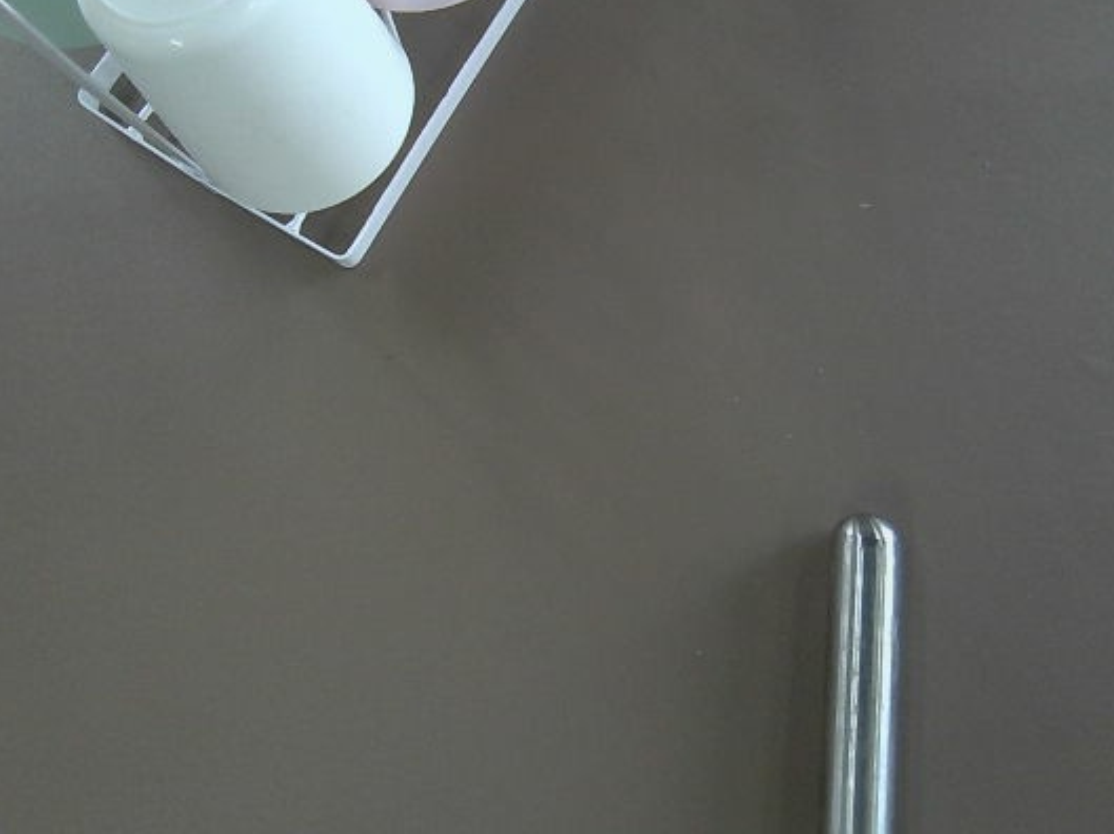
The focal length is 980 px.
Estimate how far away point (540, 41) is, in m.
0.40
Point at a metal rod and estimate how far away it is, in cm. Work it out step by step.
Position in the image: (866, 601)
Edges: (832, 674), (896, 676)
Apparent size = √((896 − 832)² + (676 − 674)²) = 64 px
Actual size ≈ 2.1 cm
Distance from the camera = focal length × actual size / apparent size = 980 × 2.1 / 64 = 32.2 cm
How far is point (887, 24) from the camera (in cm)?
39.6
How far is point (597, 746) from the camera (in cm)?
35.6
